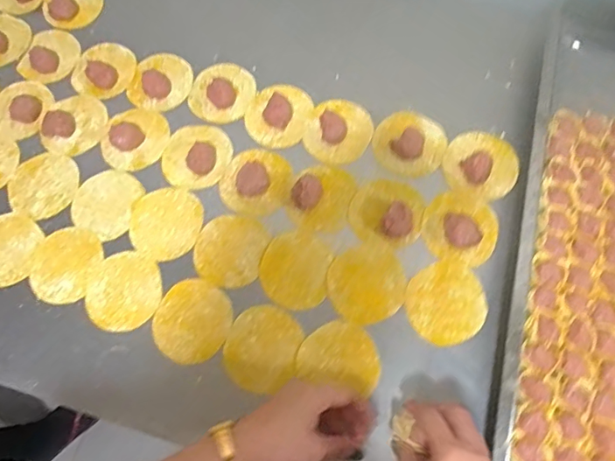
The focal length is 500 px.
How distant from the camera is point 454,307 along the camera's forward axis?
20.62 inches

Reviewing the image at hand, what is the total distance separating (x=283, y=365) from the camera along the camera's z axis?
51.7cm

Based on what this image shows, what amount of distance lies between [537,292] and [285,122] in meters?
0.33

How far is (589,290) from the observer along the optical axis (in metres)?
0.49

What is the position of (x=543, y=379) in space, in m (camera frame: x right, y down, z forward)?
(0.219, 0.137, 0.469)

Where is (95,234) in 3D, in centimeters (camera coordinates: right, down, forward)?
(-24.0, 0.4, 57.6)

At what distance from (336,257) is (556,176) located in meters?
0.25

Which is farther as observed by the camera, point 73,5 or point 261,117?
point 73,5

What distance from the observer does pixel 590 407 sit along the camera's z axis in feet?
1.50

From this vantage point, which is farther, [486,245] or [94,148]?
[94,148]

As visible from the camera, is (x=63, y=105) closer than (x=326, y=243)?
No

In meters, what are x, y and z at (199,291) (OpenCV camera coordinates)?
(-0.116, 0.065, 0.547)

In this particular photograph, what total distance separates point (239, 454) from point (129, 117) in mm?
413

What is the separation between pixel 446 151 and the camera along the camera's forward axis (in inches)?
22.59

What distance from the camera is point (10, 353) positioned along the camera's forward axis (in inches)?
21.30

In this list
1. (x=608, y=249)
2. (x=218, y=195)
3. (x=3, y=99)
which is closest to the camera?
(x=608, y=249)

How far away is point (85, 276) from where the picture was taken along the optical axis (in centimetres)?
55.9

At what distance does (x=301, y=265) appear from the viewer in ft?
1.79

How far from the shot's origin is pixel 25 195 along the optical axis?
597mm

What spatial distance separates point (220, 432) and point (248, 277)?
17.3cm

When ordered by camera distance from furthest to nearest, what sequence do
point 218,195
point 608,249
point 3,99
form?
1. point 3,99
2. point 218,195
3. point 608,249

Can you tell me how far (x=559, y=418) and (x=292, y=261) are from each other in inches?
11.52

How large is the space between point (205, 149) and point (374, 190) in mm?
205
